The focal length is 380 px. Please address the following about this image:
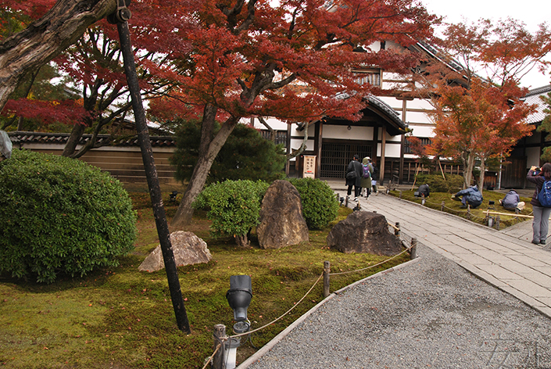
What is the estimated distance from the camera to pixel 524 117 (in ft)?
51.3

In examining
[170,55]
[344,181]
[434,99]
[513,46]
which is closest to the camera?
[170,55]

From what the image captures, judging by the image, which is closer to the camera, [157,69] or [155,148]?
[157,69]

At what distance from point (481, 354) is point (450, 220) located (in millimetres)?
8506

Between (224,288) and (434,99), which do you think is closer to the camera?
(224,288)

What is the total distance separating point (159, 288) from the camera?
15.0 feet

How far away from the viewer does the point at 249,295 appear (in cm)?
349

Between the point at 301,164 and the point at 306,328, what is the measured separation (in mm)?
17001

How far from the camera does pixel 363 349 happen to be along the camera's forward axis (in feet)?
12.0

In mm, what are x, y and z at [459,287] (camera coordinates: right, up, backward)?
(2629, -1474, -5476)

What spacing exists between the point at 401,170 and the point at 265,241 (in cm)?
1615

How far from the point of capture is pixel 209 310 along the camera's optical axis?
164 inches

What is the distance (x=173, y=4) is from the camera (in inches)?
272

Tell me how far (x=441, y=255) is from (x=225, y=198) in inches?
162

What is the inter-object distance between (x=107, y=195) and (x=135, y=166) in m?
10.0

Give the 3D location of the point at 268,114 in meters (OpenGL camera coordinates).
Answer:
(-0.16, 1.53, -8.26)

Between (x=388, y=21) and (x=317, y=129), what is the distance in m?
11.4

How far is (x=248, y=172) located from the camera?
10.1m

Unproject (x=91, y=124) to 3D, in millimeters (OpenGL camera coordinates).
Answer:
(-6470, 2103, -13106)

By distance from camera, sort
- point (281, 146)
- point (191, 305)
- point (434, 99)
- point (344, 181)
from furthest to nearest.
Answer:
1. point (344, 181)
2. point (434, 99)
3. point (281, 146)
4. point (191, 305)

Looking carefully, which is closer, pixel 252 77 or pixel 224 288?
pixel 224 288

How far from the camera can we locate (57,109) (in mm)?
7741

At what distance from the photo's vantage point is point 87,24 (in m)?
3.14
